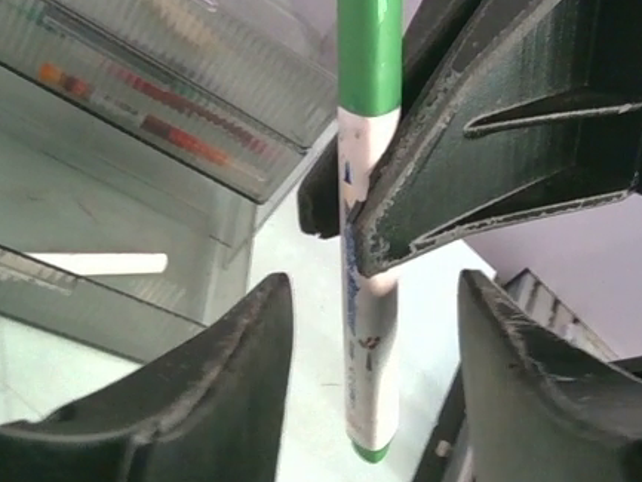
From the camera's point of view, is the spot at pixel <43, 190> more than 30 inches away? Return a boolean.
False
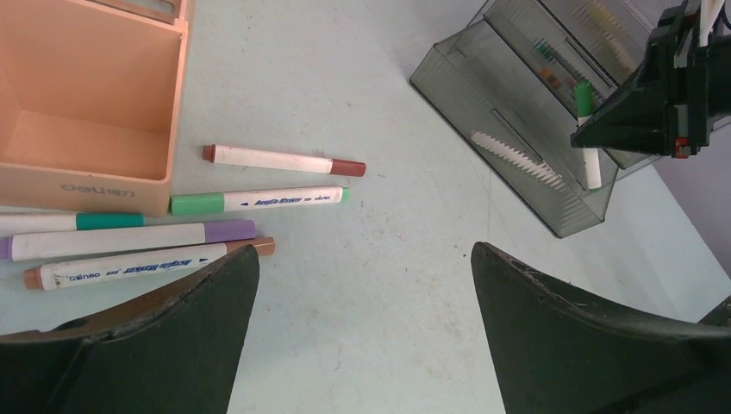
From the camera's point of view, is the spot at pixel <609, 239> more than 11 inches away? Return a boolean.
True
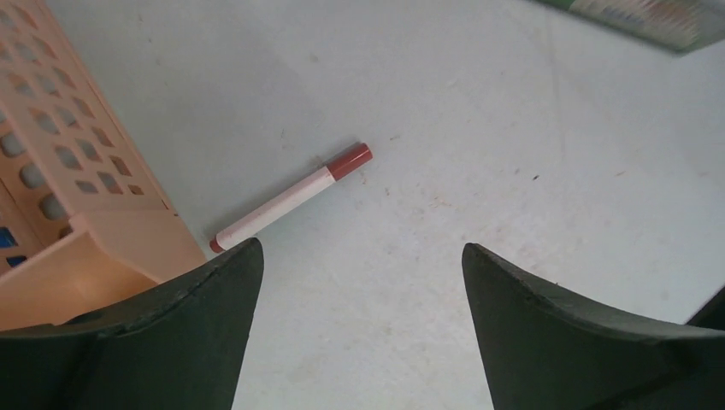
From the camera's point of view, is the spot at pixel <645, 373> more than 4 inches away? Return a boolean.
False
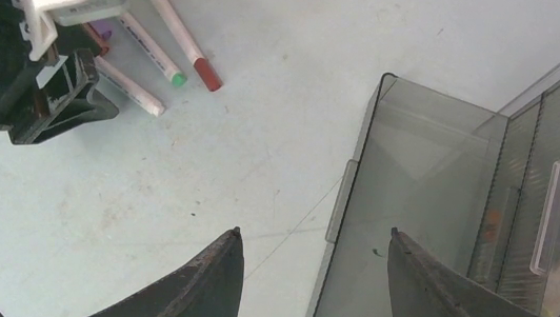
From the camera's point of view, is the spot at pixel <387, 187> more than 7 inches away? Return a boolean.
True
